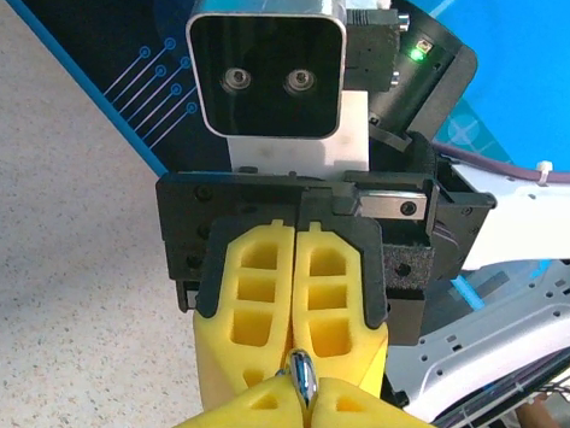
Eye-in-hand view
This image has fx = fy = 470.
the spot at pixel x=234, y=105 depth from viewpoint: 14.3 cm
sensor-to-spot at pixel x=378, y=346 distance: 11.8 cm
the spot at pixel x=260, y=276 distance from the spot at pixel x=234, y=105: 5.2 cm
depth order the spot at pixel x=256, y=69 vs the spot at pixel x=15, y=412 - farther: the spot at pixel x=15, y=412
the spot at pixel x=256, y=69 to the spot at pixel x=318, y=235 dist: 5.1 cm
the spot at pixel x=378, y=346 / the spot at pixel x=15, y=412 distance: 27.7 cm
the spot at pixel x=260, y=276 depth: 13.2 cm
